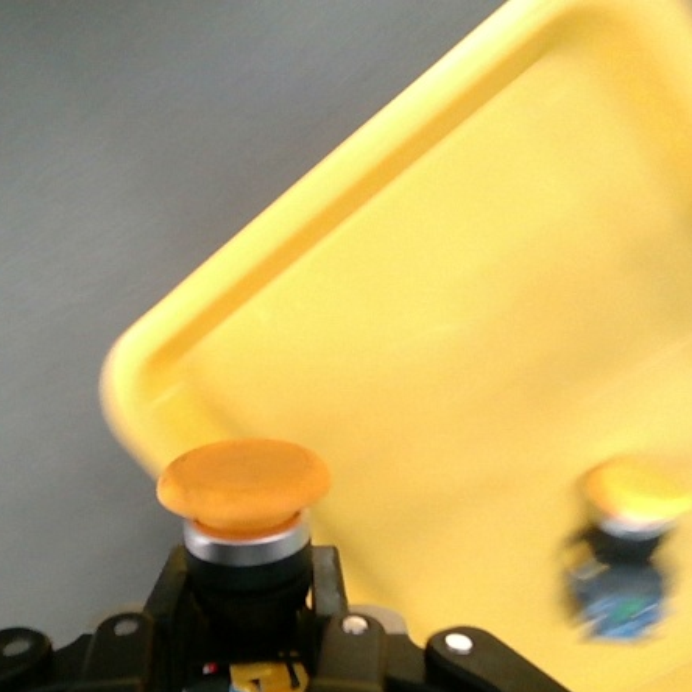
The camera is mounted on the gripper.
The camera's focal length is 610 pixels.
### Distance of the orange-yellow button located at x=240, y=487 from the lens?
About 139 millimetres

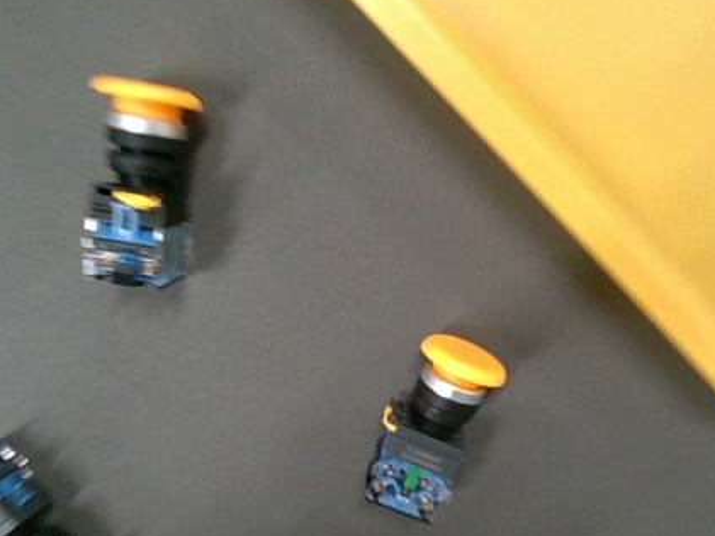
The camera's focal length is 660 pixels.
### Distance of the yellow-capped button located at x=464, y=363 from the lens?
About 273 millimetres

